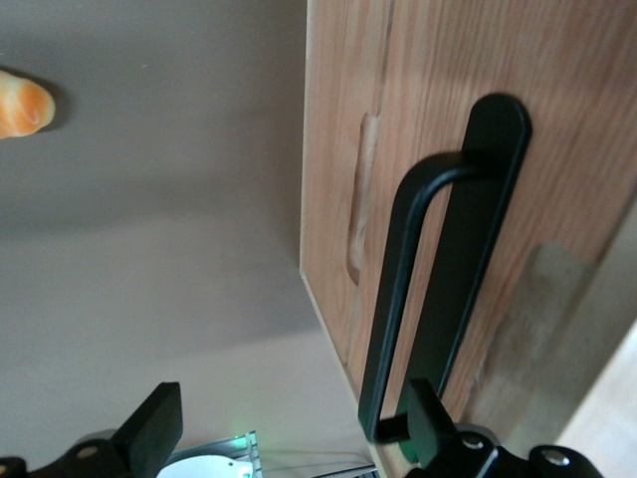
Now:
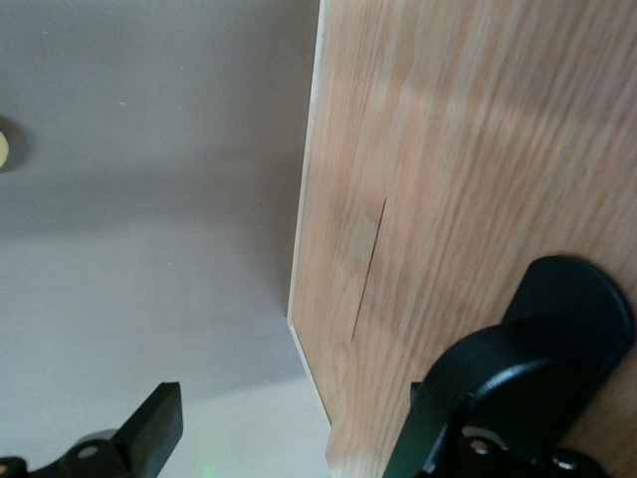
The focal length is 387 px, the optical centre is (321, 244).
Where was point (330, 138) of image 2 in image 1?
[322, 85]
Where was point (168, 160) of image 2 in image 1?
[185, 116]
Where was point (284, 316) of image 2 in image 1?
[297, 267]
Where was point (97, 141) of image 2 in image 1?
[124, 100]
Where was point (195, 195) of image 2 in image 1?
[210, 148]
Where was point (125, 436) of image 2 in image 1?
on the gripper
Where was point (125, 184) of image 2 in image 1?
[150, 139]
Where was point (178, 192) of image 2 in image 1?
[195, 146]
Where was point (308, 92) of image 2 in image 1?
[303, 49]
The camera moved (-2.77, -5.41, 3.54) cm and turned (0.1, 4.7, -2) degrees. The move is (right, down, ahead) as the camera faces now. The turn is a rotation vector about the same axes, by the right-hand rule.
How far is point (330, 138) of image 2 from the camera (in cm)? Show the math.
Match in image 1: (322, 85)
Lens distortion: small
Without the rotation = (322, 85) rotated by (-0.1, -4.7, 2) degrees = (296, 85)
Shift in y = 85 − 138 = -53 px
Pixels from centre = 85 − 244 = -159 px
Depth = (focal length × move down − pixels from centre × move ahead) ÷ shift = (387 × (-5.41) − (-159) × 3.54) ÷ (-53) = (-2093.67 − (-562.86)) ÷ (-53) = -1530.81 ÷ (-53) = 28.9 cm
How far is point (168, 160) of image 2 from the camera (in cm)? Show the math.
Match in image 1: (185, 116)
Lens distortion: small
Without the rotation = (185, 116) rotated by (-0.1, -4.7, 2) degrees = (153, 107)
Shift in y = 107 − 160 = -53 px
Pixels from centre = 107 − 244 = -137 px
Depth = (focal length × move down − pixels from centre × move ahead) ÷ shift = (387 × (-5.41) − (-137) × 3.54) ÷ (-53) = (-2093.67 − (-484.98)) ÷ (-53) = -1608.69 ÷ (-53) = 30.4 cm
